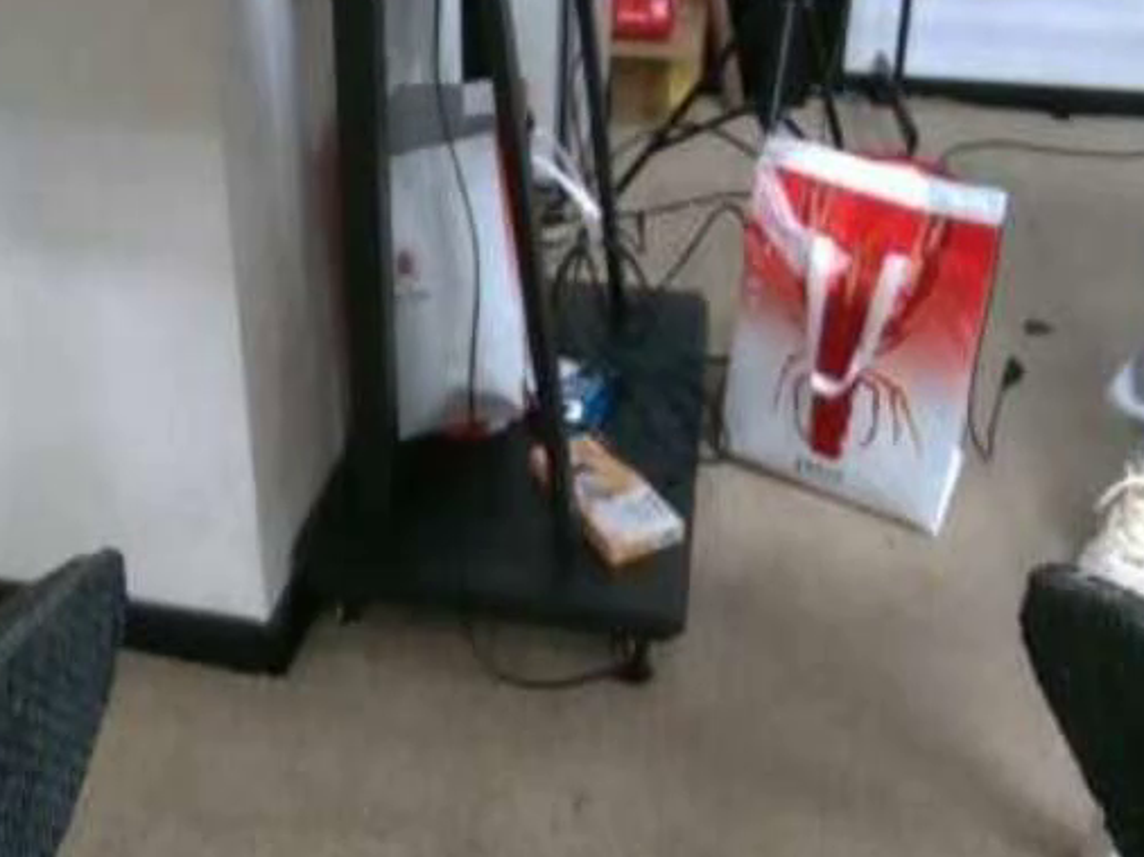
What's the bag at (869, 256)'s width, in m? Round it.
about 0.28 m
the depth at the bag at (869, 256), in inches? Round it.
about 50 in
